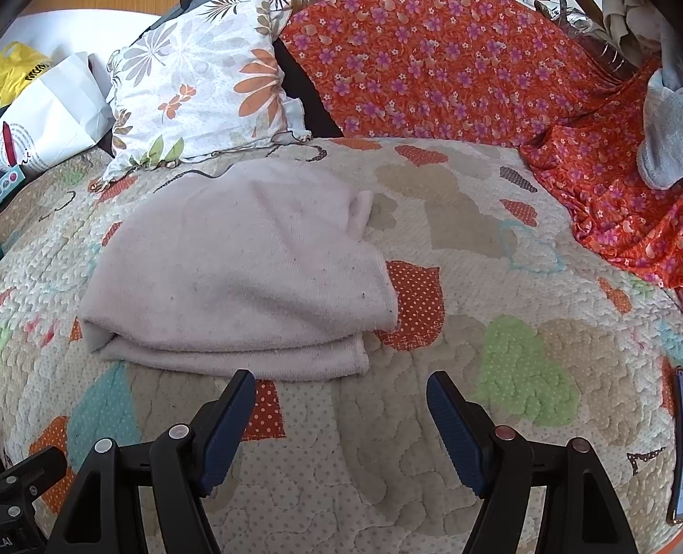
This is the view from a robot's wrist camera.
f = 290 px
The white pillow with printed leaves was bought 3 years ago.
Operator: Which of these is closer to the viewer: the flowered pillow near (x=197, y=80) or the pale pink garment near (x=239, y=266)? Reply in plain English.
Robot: The pale pink garment is closest.
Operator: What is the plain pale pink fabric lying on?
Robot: It is lying on a patterned patchwork-style quilt.
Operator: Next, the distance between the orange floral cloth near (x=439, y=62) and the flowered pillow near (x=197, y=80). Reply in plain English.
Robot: Approximately 452 millimeters.
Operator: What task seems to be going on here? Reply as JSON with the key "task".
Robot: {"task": "folding a pale pink cloth"}
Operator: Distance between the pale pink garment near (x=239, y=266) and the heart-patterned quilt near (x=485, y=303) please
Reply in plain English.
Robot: Looks like 185 millimeters.
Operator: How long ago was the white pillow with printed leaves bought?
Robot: 3 years ago
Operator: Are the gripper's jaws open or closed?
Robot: The jaws are open.
